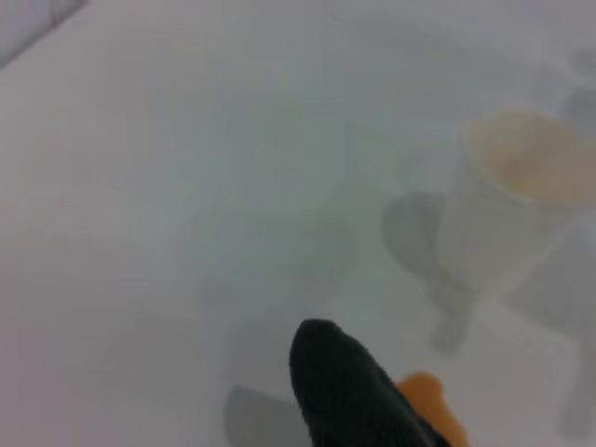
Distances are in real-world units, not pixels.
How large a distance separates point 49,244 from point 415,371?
0.648 ft

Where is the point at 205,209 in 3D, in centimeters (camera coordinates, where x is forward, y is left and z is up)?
(33.0, 5.0, 1.0)

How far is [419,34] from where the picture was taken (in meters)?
0.495

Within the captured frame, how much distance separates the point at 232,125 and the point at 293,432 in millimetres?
211

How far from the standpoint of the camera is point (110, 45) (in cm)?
42.3

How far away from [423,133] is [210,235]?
178 mm

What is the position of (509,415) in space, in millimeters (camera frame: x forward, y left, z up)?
(269, -102, -89)

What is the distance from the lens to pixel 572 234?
1.168 ft

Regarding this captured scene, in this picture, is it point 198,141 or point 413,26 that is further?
point 413,26

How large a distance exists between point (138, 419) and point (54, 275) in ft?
0.294

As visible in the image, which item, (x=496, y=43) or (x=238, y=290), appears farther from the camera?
(x=496, y=43)

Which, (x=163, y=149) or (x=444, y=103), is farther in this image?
(x=444, y=103)

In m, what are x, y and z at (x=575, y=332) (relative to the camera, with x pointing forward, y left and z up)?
(0.306, -0.152, -0.057)

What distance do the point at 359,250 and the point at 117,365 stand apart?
0.144 meters

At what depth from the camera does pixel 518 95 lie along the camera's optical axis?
45.1 centimetres

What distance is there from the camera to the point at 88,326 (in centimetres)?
27.1

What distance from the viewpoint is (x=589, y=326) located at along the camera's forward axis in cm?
31.1

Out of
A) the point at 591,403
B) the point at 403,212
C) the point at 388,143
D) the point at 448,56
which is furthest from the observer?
the point at 448,56

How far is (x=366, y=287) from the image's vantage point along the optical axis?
0.308 meters

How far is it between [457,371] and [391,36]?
0.310 meters

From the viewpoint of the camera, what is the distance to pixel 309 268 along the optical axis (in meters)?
0.311

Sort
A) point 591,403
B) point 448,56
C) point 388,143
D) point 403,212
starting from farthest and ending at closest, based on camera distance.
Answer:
point 448,56, point 388,143, point 403,212, point 591,403

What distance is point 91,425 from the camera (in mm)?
241
